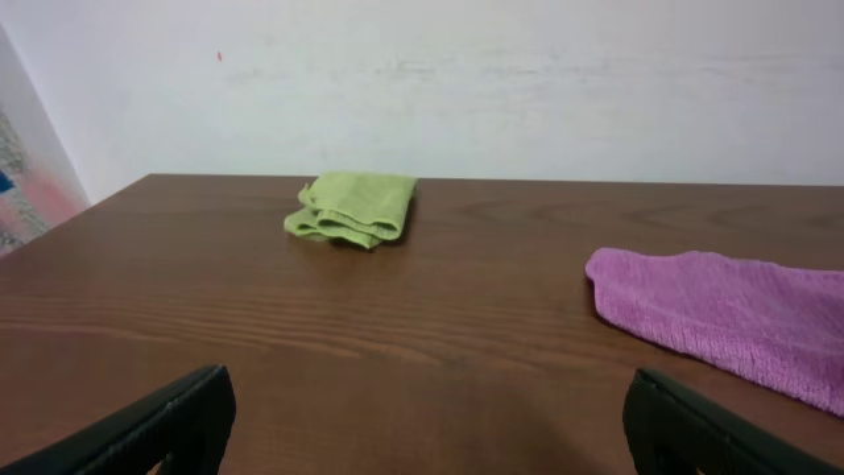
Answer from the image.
In this picture, how far from the camera is the green cloth @ (356, 203)?
[1] 0.48 meters [2] 0.30 meters [3] 0.76 meters [4] 0.19 meters
-> [1] 0.48 meters
Looking at the image, how far left or right of the fingertips is the purple cloth @ (748, 314)?
[1] 0.27 meters left [2] 0.27 meters right
-> [2] 0.27 meters right
fingertips to the purple cloth @ (748, 314), forward component along the approach axis only?
[1] 0.22 meters [2] 0.13 meters
-> [1] 0.22 meters
can u tell if the green cloth @ (356, 203) is left or right of gripper
[1] left [2] right
-> [1] left
